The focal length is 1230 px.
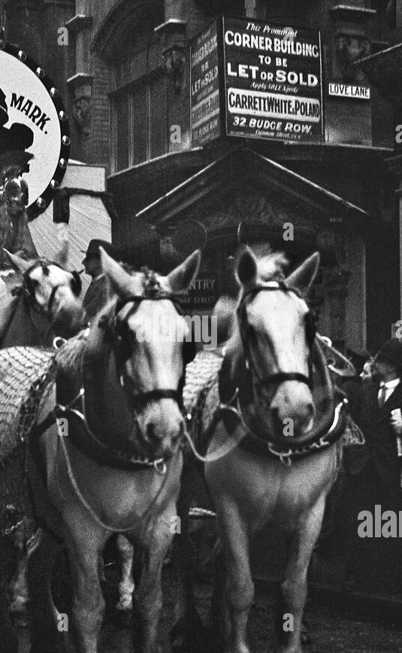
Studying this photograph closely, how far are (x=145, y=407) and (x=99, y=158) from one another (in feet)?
8.01

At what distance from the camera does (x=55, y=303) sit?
680 cm

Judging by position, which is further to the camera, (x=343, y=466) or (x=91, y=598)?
(x=343, y=466)

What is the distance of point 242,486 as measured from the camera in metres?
5.92

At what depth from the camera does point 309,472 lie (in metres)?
5.96

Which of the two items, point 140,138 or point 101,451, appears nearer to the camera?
point 101,451

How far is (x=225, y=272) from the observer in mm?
6034

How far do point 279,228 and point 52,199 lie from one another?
4.69ft

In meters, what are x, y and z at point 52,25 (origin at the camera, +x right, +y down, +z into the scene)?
(-0.85, -1.72, 7.13)

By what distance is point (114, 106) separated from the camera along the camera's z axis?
7030 millimetres

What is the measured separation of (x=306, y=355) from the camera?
5.49m

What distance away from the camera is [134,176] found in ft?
22.8

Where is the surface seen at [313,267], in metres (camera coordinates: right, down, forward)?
(0.52, -0.27, 5.68)

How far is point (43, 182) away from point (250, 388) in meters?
2.11

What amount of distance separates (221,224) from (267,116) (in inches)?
26.7

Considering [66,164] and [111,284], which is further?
[66,164]

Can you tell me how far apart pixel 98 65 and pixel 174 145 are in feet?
2.56

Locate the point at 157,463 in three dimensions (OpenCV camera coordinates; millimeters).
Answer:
(-197, 617, 5555)

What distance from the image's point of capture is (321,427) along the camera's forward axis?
591cm

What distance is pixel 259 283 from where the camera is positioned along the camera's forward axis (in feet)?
18.3

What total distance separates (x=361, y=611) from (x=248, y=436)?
1585mm
